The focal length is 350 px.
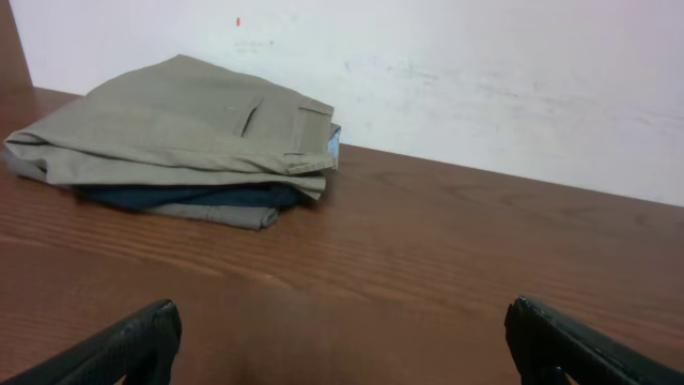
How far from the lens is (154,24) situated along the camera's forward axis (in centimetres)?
51.5

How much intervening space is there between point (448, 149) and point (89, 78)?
0.62m

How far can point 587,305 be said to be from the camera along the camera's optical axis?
1.223ft

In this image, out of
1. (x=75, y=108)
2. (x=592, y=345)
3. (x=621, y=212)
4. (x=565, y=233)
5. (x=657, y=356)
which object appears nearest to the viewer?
(x=592, y=345)

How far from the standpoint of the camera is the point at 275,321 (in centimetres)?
28.8

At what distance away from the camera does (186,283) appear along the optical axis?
0.996 feet

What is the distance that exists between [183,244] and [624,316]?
46.9 cm

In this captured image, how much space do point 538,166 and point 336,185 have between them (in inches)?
14.62

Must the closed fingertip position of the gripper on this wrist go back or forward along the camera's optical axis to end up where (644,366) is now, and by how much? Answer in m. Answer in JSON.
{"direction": "back", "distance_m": 0.037}

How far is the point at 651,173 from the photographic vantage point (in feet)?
1.98

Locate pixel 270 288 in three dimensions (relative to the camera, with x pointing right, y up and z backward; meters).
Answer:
(-0.067, -0.087, -0.317)

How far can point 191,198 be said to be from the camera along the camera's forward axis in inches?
14.24

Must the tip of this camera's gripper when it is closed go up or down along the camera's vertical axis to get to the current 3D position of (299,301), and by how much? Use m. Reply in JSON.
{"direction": "down", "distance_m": 0.063}

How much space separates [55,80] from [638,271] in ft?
3.06

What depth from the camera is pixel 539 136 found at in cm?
57.5

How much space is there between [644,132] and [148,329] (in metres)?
0.74

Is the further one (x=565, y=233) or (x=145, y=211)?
(x=565, y=233)

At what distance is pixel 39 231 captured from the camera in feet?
1.06

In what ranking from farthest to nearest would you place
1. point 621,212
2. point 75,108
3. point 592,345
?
point 621,212 > point 75,108 > point 592,345

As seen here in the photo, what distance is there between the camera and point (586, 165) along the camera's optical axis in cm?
60.0

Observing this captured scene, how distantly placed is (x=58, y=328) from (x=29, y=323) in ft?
0.07

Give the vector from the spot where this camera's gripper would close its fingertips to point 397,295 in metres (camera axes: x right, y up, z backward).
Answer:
(0.052, -0.065, -0.241)

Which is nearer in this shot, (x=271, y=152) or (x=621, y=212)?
(x=271, y=152)

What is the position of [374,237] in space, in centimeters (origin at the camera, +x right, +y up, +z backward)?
(3.5, -5.2, -40.7)

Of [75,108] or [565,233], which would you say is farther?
[565,233]

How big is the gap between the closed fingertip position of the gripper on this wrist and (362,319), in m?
0.22

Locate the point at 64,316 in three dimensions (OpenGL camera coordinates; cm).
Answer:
(-21.0, -9.2, -25.8)
